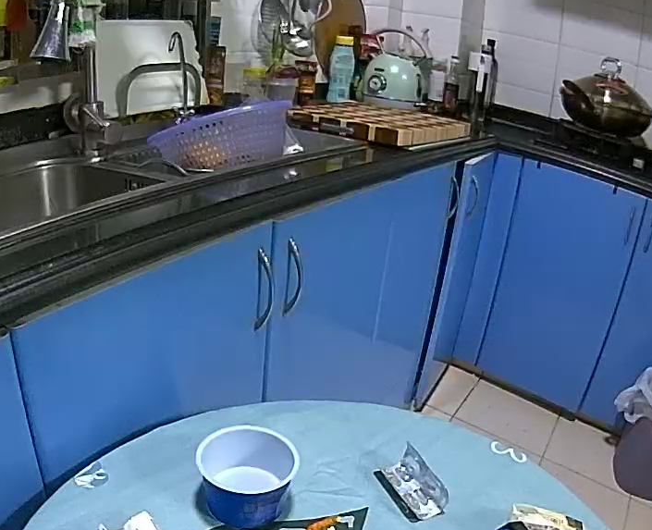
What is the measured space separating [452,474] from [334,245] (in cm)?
42.8

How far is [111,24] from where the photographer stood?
98.0 cm

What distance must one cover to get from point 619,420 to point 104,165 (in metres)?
1.582

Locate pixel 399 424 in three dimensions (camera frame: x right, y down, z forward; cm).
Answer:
(8.1, 16.9, 59.7)

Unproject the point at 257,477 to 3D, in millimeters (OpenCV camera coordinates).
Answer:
(-58, 185, 472)

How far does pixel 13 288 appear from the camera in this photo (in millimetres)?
408

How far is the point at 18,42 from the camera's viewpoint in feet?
2.636

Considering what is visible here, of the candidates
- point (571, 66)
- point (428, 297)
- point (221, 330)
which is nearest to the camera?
point (221, 330)

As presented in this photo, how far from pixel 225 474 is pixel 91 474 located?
129 millimetres

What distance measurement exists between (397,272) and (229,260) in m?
0.552

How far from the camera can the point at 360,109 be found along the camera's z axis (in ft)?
4.483

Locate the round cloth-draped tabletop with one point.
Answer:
(446, 460)

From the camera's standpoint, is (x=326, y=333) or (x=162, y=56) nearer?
(x=326, y=333)

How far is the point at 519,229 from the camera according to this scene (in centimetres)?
162.2

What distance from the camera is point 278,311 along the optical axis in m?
0.780

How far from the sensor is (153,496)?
45.4cm

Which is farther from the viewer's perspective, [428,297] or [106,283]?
[428,297]

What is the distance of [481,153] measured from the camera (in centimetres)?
142.7
